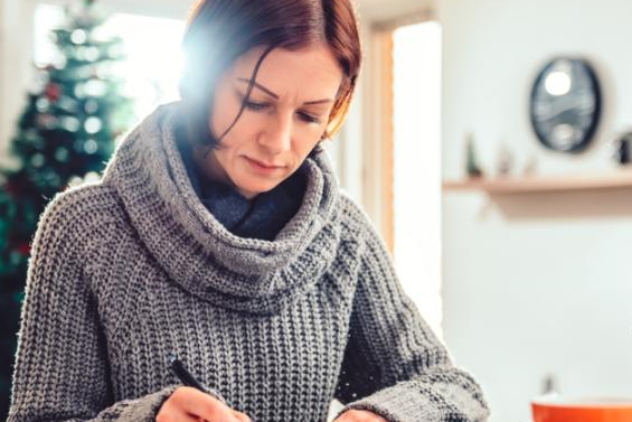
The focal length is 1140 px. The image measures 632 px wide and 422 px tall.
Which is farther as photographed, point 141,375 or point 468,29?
point 468,29

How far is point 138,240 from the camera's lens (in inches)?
58.3

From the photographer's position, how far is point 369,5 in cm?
545

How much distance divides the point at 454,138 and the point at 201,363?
11.3ft

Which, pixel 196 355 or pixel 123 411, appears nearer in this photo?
pixel 123 411

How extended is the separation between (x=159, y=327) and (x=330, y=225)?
11.2 inches

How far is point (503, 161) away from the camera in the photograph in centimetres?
455

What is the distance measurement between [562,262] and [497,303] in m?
0.38

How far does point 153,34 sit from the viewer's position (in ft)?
16.9

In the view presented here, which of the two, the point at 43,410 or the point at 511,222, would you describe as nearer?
the point at 43,410

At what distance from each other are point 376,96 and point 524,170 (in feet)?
3.85

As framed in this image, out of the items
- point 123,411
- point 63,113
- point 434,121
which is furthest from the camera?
point 434,121

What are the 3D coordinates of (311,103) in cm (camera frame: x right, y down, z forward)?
(-1, -14, 147)

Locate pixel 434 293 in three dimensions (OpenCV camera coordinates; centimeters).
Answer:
(54, 38, 516)

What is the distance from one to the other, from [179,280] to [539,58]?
3205 mm

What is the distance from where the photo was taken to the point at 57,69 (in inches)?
166

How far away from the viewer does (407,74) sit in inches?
211

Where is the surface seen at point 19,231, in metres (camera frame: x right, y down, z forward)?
(-1.05, 0.07, 4.11)

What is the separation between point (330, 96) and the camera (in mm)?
1485

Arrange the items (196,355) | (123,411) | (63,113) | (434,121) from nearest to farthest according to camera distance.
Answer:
(123,411) → (196,355) → (63,113) → (434,121)

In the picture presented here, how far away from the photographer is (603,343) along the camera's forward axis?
13.6 ft

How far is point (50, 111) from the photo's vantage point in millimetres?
4212

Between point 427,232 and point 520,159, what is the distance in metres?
0.83
